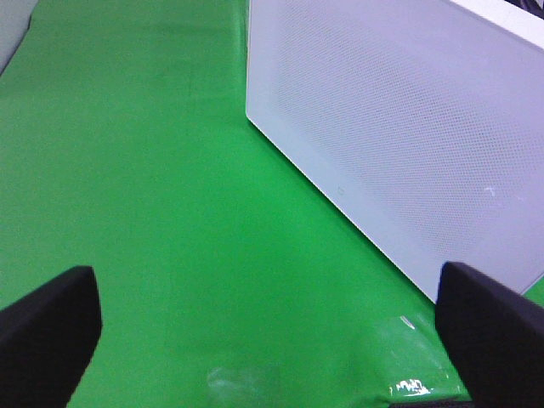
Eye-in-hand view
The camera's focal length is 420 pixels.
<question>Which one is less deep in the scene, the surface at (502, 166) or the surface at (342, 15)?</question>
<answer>The surface at (502, 166).</answer>
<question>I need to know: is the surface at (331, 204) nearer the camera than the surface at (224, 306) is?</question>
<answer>No.</answer>
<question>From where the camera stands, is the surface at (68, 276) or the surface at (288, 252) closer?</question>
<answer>The surface at (68, 276).</answer>
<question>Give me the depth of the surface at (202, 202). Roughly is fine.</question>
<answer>47 centimeters.</answer>
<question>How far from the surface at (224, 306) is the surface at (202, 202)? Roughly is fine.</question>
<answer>13 centimeters.</answer>
